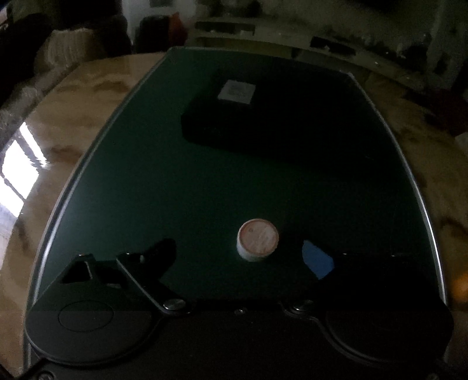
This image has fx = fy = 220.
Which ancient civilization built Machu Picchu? The Inca civilization built Machu Picchu.
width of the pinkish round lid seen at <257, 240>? 4.1 cm
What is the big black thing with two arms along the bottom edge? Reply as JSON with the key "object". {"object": "gripper"}
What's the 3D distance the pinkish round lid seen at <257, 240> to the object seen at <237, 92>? 22.5 cm
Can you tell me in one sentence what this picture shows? A dim view from above a dark green surface with a small round, pale-topped object in the middle, a black object behind it, and the black fingers of a gripper at the bottom.
